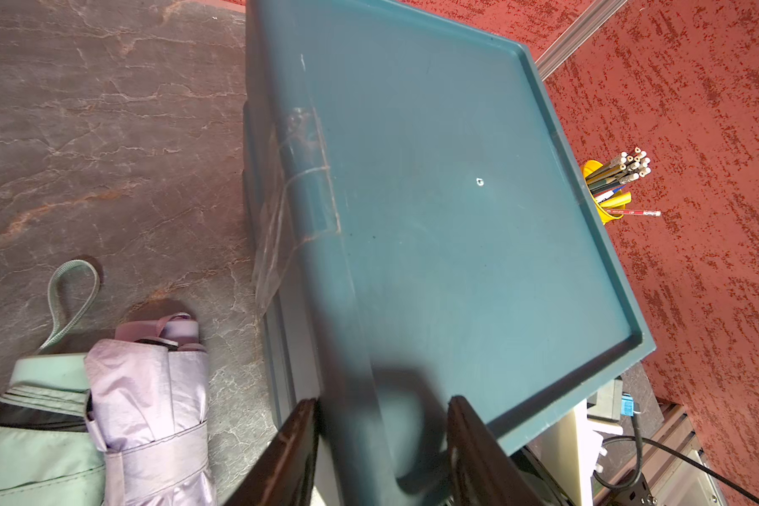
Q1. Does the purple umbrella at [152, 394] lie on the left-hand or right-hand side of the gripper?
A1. Left

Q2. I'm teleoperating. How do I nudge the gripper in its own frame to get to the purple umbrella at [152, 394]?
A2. Left by 15.1 centimetres, down by 7.5 centimetres and forward by 6.4 centimetres

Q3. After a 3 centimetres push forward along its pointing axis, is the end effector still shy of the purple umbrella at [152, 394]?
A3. Yes

